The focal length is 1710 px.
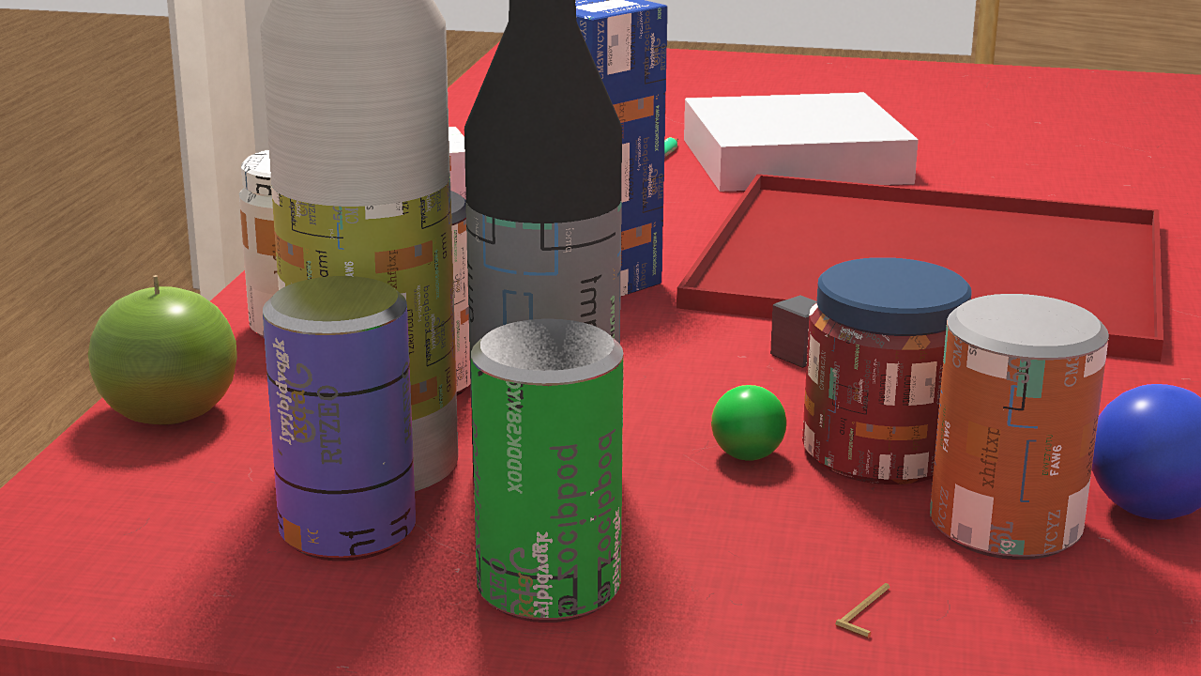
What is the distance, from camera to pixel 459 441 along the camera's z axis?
0.93m

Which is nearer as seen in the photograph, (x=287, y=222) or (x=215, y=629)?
(x=215, y=629)

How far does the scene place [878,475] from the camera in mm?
877

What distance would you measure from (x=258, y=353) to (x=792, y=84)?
2.550 feet

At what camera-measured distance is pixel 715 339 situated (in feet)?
3.49

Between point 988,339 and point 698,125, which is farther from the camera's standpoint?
point 698,125

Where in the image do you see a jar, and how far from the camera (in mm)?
[878,367], 855 mm

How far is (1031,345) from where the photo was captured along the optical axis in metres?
0.77

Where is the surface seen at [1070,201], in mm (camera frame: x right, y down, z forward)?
(364, -106, 1326)

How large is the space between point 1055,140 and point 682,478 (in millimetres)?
733

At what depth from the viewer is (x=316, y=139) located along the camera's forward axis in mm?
798

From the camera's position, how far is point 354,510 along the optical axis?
795 millimetres

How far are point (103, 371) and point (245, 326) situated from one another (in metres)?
0.17

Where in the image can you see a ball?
(749, 422)

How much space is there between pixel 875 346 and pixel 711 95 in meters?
0.81

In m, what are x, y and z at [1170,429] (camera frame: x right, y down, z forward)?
(0.272, 0.044, 0.816)

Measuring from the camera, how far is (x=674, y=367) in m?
1.02

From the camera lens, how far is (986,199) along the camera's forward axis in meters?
1.29
